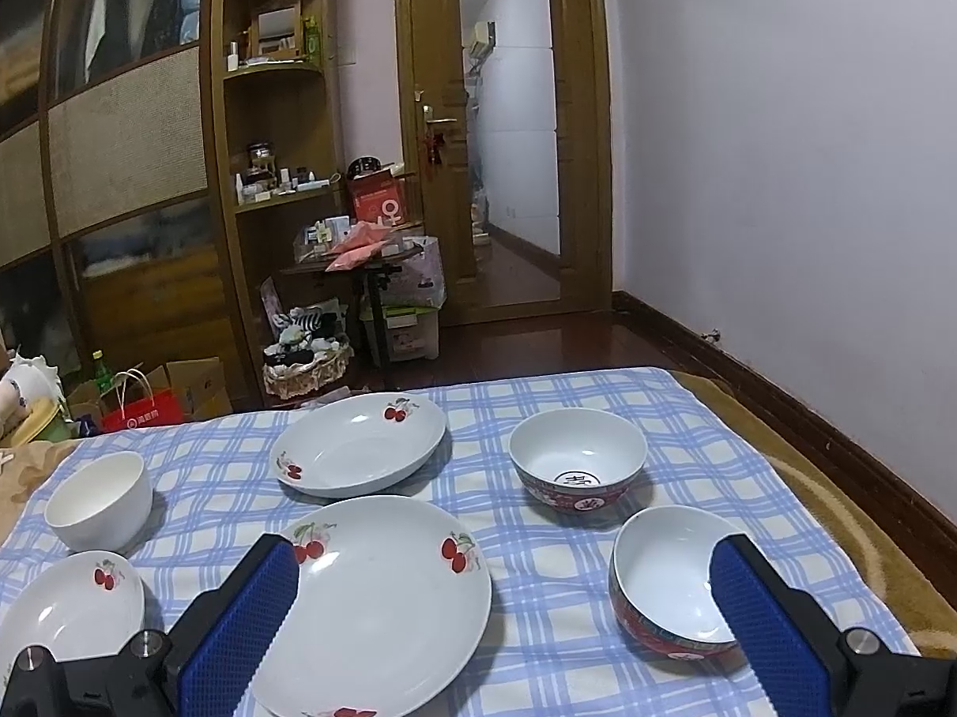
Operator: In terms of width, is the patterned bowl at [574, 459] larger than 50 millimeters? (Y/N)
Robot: Y
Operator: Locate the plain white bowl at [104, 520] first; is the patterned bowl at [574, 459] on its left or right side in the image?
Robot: right
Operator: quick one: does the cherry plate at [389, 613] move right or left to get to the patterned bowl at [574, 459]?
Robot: right
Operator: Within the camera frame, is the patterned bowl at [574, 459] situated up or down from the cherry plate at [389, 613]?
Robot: up
